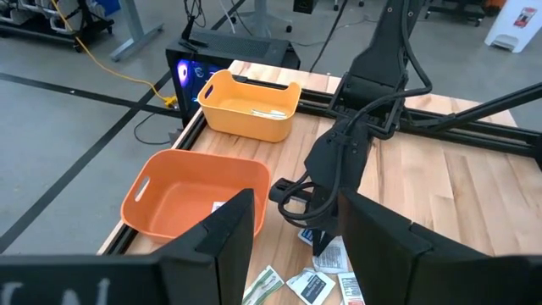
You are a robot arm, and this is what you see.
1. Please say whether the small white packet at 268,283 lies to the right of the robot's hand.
No
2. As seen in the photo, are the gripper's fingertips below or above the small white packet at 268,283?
Above
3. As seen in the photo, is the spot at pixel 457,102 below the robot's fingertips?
No
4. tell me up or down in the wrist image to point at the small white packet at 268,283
Down
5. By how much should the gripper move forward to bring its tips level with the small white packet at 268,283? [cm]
21.1 cm
